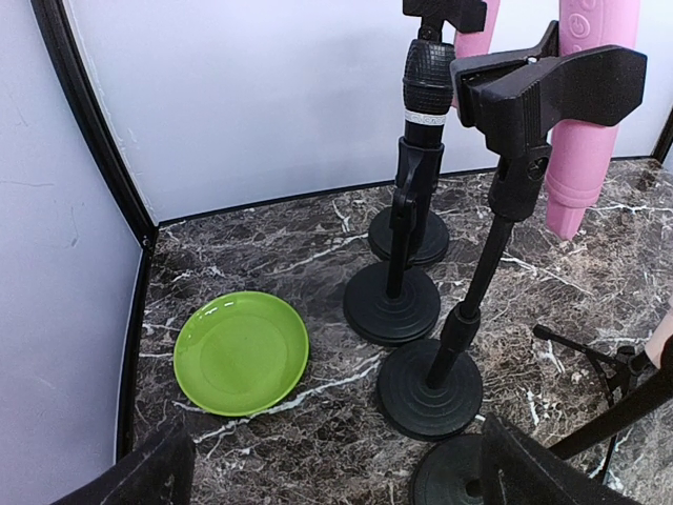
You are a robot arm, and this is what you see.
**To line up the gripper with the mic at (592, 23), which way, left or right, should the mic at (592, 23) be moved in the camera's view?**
left

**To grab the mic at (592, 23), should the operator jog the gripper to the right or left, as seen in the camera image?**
right

